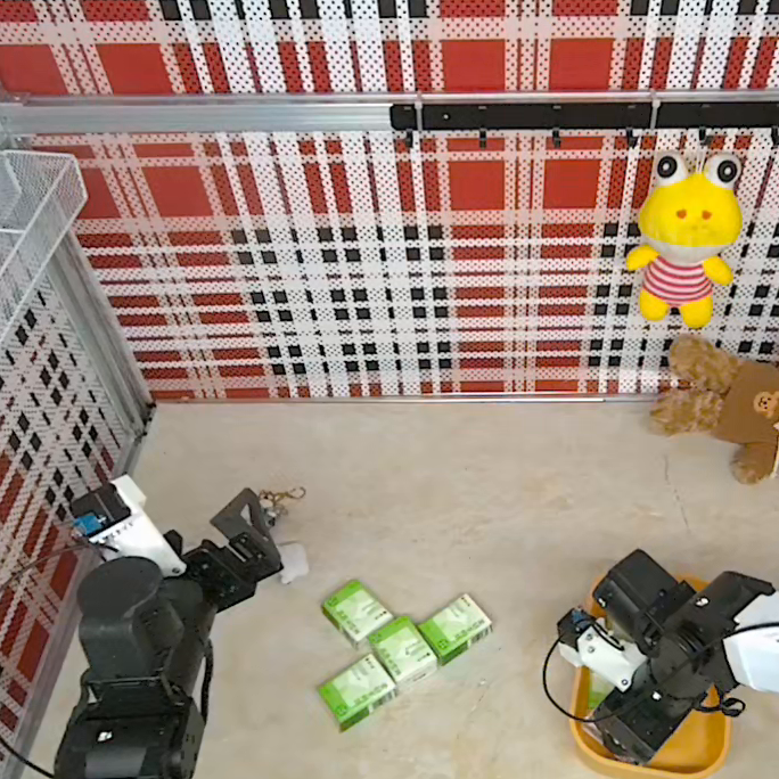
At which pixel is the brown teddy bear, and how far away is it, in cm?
(778, 417), 111.2 cm
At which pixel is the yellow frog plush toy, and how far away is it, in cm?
(680, 265), 99.9 cm
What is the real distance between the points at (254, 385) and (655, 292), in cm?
61.5
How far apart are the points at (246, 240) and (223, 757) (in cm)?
63.3
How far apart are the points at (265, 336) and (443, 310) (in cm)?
26.4
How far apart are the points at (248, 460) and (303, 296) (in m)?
0.242
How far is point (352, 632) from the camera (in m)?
0.974
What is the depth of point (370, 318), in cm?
118.4
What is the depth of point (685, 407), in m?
1.131
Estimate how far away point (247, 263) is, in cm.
110.3
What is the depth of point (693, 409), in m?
1.134
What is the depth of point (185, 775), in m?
0.576
